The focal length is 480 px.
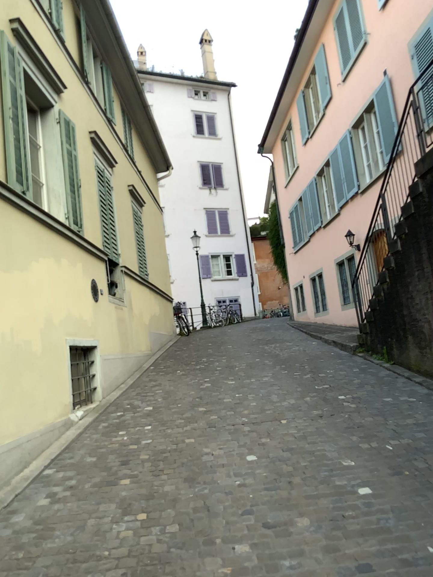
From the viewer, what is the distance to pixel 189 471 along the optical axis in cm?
381

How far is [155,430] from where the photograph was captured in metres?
4.94

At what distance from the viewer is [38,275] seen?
4.98 metres

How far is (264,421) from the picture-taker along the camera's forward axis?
493cm

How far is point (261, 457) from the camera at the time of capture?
3984 mm

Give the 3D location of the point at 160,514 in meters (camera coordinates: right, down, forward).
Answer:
(-0.38, 1.50, 3.13)

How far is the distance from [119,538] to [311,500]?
49.4 inches

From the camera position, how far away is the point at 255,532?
2.83m

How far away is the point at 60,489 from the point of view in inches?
143

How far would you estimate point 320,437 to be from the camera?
171 inches

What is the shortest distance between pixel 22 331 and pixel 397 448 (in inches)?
137

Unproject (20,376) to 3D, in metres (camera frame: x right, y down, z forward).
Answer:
(-1.79, 0.81, 4.32)

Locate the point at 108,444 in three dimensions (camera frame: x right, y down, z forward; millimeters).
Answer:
(-1055, 1521, 4602)

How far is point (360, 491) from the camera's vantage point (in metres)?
3.24
